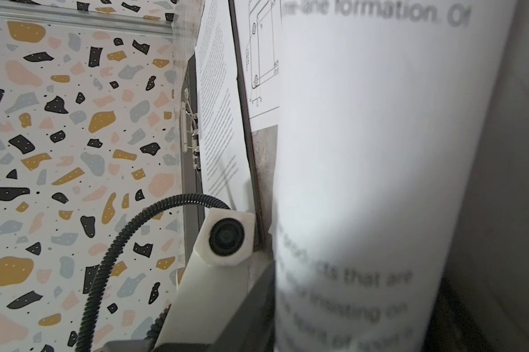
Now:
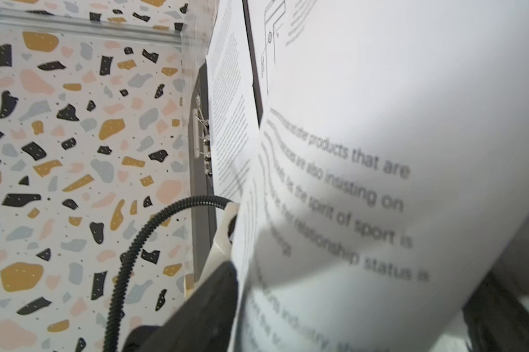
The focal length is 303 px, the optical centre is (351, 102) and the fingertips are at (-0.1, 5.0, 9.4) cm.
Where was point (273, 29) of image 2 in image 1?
[256, 20]
